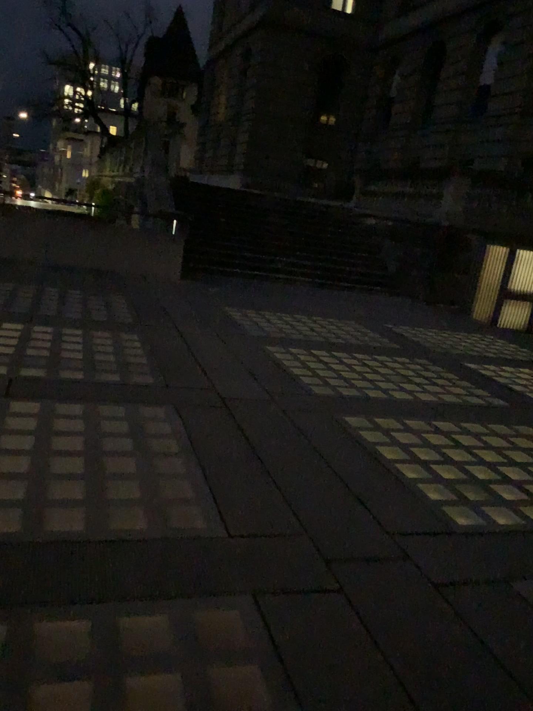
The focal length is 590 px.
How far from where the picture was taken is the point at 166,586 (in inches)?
88.7

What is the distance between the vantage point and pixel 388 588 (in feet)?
8.11

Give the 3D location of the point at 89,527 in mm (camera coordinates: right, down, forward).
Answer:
(-773, 787, 2570)

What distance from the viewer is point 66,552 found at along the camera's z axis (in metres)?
2.34

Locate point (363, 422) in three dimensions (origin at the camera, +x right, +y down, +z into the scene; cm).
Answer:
(74, 56, 441)

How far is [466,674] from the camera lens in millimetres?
2070

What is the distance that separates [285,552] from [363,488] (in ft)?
2.93

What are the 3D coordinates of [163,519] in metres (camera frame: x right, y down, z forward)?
(-0.47, 0.79, 2.71)

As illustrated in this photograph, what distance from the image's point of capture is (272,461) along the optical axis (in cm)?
351

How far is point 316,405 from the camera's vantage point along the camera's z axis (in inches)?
181

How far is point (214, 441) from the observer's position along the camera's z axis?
11.9 feet

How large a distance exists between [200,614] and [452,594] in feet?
3.64

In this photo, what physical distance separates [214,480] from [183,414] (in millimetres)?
915

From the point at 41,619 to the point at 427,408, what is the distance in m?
3.69

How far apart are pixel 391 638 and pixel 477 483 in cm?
175

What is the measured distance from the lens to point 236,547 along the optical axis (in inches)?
101

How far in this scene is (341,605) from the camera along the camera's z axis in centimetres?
231
